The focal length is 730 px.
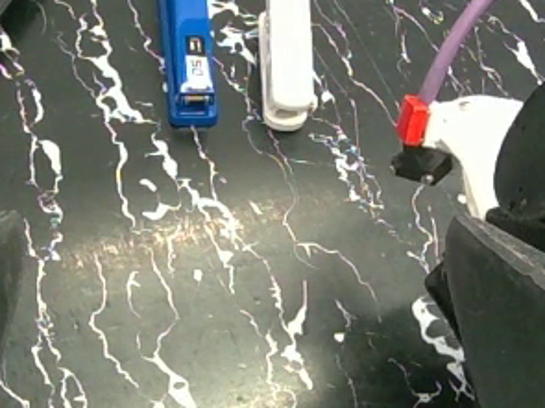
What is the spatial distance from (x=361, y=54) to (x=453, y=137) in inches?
9.57

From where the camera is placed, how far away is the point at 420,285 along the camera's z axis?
45.9 cm

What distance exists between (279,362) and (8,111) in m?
0.236

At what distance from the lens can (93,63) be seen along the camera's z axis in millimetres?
496

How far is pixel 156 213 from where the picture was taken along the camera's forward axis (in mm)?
449

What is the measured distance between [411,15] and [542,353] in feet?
1.654

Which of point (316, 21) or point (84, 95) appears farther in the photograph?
point (316, 21)

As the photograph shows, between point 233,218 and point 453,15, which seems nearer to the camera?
point 233,218

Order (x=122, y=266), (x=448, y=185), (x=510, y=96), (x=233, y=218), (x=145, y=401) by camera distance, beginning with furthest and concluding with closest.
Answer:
(x=510, y=96)
(x=448, y=185)
(x=233, y=218)
(x=122, y=266)
(x=145, y=401)

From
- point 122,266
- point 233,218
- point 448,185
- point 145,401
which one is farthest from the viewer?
point 448,185

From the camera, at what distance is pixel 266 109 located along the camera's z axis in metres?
0.485

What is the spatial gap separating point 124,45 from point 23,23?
74 millimetres

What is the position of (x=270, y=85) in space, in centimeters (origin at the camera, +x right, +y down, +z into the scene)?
(-0.1, -7.8, 47.4)

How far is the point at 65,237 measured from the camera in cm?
43.1

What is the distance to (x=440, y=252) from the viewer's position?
47.3 centimetres

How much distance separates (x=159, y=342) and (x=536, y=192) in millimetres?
240

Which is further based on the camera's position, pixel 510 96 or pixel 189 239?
pixel 510 96

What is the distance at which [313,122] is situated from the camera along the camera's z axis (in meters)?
0.505

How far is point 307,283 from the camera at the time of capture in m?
0.446

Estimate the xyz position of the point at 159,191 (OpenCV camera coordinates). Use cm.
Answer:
(-7.2, -0.9, 45.7)

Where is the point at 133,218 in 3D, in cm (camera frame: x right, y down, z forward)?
(-8.6, 0.9, 44.5)

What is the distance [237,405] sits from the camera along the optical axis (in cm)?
40.3

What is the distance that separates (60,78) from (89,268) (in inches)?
5.63
